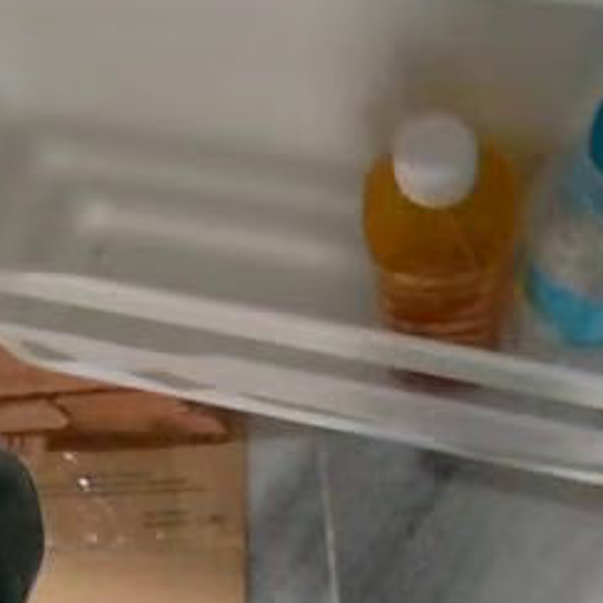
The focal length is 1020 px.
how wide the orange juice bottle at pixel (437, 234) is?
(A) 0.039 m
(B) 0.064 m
B
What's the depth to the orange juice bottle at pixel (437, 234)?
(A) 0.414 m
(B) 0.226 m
A
